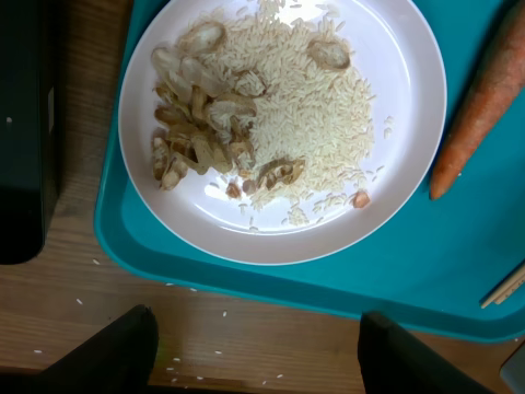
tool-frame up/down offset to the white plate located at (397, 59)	0.054 meters up.
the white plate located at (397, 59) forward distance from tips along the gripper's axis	0.144 meters.
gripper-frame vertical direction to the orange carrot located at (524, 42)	Up.
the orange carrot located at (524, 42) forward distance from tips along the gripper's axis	0.130 meters.
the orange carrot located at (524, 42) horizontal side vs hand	Right.
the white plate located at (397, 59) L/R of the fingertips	Right.
